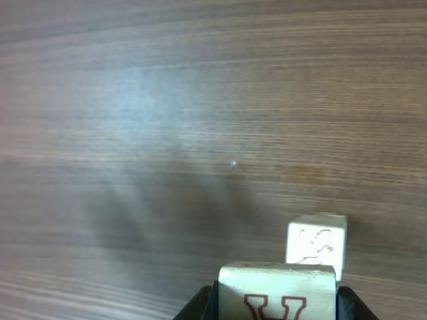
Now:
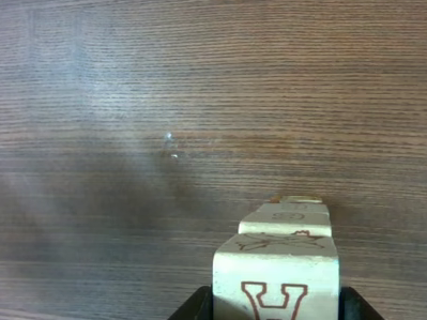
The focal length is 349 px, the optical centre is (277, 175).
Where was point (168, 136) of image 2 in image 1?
[234, 163]
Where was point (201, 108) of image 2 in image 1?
[259, 144]
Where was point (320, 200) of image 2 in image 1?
[345, 216]
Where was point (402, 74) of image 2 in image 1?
[411, 124]
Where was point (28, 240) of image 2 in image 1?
[127, 235]
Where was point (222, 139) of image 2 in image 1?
[273, 167]
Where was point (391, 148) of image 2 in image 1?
[400, 179]
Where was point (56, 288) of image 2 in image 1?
[145, 272]
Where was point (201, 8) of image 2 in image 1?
[262, 71]
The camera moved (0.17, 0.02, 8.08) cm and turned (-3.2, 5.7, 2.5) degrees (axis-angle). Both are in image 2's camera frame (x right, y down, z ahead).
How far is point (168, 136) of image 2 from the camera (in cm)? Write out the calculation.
In image 1: (234, 163)
Lens distortion: small
Corrected for the turn = (234, 163) rotated by (3.2, -5.7, -2.5) degrees = (197, 146)
Parallax in x = 197 − 168 = 29 px
Pixels from centre = 197 − 277 = -80 px
Depth = (focal length × move right − pixels from centre × move ahead) / parallax = (349 × 0.17 − (-80) × 8.08) / 29 = (59.33 − (-646.4)) / 29 = 705.73 / 29 = 24.3 cm
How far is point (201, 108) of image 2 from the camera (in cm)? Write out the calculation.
In image 1: (259, 144)
Lens distortion: small
Corrected for the turn = (259, 144) rotated by (3.2, -5.7, -2.5) degrees = (222, 125)
Parallax in x = 222 − 201 = 21 px
Pixels from centre = 222 − 277 = -55 px
Depth = (focal length × move right − pixels from centre × move ahead) / parallax = (349 × 0.17 − (-55) × 8.08) / 21 = (59.33 − (-444.4)) / 21 = 503.73 / 21 = 24.0 cm
